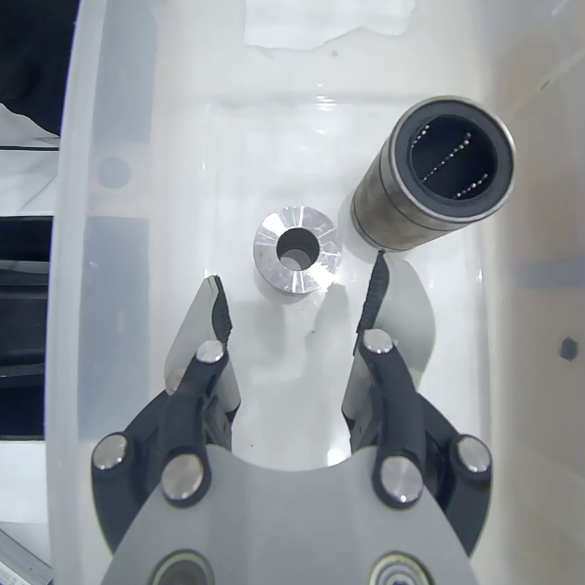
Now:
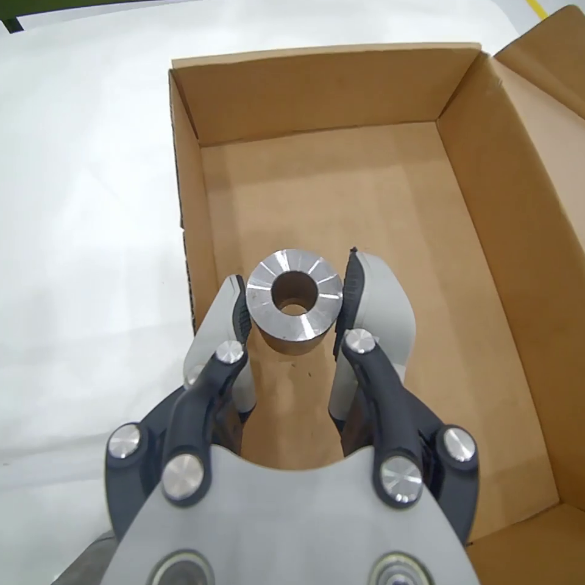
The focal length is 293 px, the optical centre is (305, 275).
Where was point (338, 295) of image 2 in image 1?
moved
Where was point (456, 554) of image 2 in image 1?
on the gripper
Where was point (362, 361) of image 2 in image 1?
on the gripper
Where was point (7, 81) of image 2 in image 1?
out of view
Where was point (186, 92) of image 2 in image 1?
out of view
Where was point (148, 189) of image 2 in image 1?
out of view
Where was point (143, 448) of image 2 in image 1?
on the gripper
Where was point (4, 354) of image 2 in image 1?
[282, 13]
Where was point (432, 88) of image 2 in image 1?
out of view
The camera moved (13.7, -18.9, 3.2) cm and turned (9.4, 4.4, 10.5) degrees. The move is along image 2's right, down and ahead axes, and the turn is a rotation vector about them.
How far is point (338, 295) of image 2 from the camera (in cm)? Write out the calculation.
Match in image 1: it moved, so can't triangulate
Depth by eye ≈ 11.4 cm
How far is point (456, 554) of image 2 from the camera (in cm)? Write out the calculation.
Match in image 1: it moves with the camera, so can't triangulate
Depth by eye ≈ 4.6 cm
